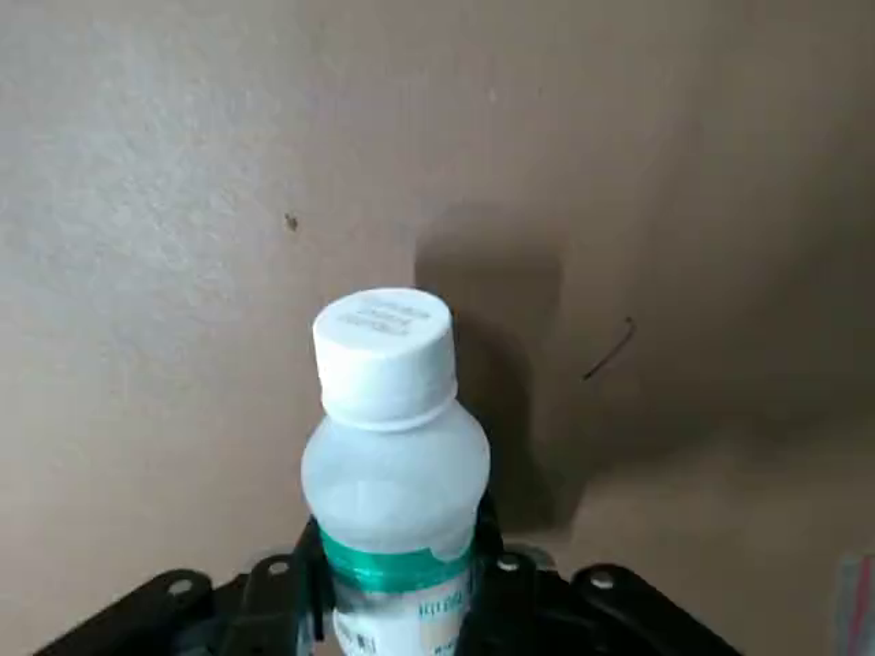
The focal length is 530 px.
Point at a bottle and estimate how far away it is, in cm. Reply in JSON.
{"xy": [397, 457], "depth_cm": 11.5}
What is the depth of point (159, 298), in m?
0.147
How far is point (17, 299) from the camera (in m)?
0.154
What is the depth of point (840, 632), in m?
0.172
